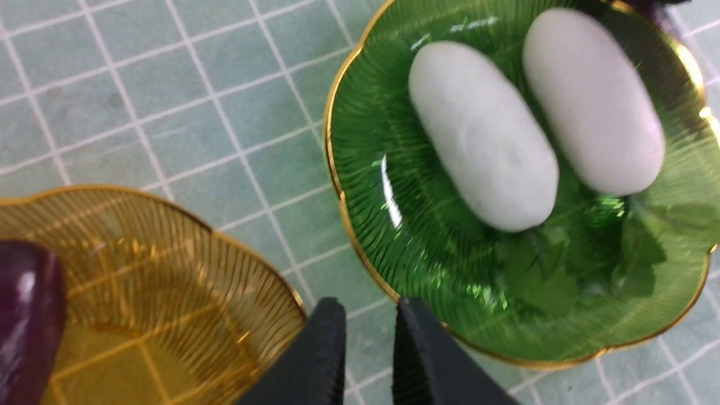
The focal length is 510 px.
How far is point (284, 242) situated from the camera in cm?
30.2

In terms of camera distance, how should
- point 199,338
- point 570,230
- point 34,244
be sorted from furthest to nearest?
point 570,230 > point 199,338 > point 34,244

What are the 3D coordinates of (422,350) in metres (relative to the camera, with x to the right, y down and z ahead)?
(0.011, 0.025, 0.089)

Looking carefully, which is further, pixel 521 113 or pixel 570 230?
pixel 570 230

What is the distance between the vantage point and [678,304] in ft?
0.958

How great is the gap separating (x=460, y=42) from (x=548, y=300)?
167 mm

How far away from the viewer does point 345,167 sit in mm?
297

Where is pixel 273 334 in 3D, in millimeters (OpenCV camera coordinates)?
(-49, 69, 280)

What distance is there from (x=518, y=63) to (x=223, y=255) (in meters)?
0.229

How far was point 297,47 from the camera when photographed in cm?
33.0

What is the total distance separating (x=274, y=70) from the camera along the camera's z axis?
325mm

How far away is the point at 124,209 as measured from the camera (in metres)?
0.261

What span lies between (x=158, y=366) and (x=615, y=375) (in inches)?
10.72

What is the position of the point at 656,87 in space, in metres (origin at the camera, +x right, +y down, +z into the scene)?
(0.188, -0.078, 0.327)

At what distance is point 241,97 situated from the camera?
1.043 feet

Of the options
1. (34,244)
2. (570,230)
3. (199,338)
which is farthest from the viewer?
(570,230)

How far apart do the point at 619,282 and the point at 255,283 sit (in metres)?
0.219

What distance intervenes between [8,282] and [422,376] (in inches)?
9.21

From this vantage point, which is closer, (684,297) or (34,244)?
(34,244)

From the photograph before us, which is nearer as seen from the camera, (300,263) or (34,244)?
(34,244)

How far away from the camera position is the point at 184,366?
28.3cm

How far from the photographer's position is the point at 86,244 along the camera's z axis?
0.273 metres

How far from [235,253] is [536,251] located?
170mm
